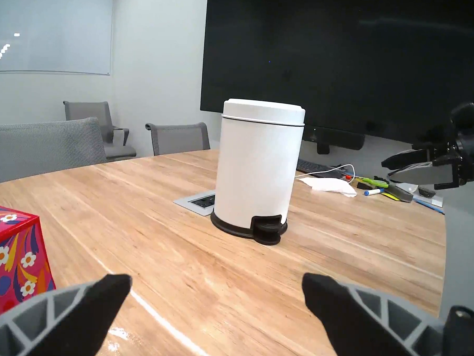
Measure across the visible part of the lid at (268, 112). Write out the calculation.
Physical span ≈ 15.3 cm
Endpoints: (223, 107), (304, 116)
Span in pixels = √((304 - 223)² + (116 - 107)²) = 81 px
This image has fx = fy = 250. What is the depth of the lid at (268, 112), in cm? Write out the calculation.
Distance from the camera = focal length × physical span / span in pixels = 250 × 15.3 / 81 = 47.2 cm
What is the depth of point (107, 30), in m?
2.273
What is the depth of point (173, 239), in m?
0.504
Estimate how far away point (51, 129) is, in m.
0.892
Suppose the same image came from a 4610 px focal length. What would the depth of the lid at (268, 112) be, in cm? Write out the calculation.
Distance from the camera = focal length × physical span / span in pixels = 4610 × 15.3 / 81 = 870.8 cm
